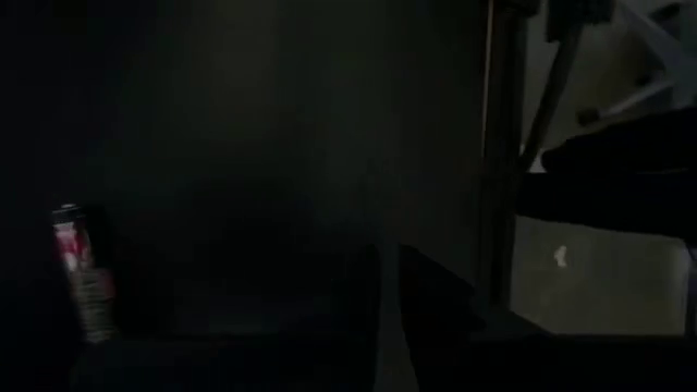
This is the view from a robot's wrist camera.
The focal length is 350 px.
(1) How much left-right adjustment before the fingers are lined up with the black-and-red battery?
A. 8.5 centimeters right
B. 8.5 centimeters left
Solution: B
